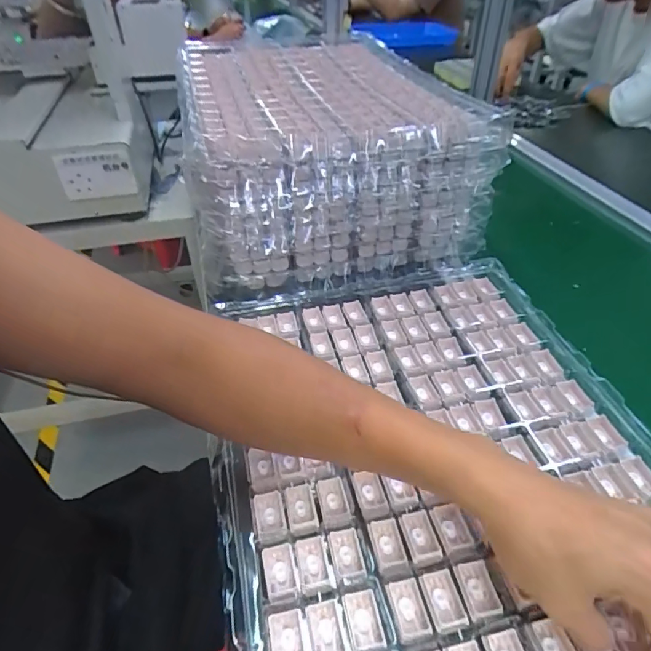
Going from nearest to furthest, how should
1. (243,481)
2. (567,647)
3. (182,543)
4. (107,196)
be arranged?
(567,647) < (243,481) < (182,543) < (107,196)

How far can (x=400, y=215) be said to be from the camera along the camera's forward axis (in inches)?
21.67

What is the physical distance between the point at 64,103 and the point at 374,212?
85.5 cm

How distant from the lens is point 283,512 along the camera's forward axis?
1.154 ft

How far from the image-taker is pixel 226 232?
497 mm

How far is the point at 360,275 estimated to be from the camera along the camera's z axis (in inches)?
23.35

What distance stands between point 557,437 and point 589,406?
1.78 inches

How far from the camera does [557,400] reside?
0.43 m

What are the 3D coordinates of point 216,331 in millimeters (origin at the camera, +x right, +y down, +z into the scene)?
(-73, 4, 308)

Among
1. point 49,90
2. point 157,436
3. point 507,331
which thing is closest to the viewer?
point 507,331

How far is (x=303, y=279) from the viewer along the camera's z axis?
1.864 ft

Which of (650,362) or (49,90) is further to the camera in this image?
(49,90)

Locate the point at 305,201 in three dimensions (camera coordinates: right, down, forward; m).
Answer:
(-0.022, -0.138, 0.508)

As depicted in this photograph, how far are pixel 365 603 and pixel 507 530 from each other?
11.3cm

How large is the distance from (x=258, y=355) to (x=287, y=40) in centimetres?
85.6

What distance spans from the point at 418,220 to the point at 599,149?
0.74m

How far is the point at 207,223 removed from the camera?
50.1cm

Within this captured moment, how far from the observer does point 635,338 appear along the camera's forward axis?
757 millimetres

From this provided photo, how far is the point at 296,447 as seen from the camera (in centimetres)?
30.9

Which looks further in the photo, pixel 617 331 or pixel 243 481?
pixel 617 331

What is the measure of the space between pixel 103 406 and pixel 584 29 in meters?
1.72

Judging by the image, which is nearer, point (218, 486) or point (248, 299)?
point (218, 486)

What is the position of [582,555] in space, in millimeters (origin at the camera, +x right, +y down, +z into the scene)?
(138, 124, 246)
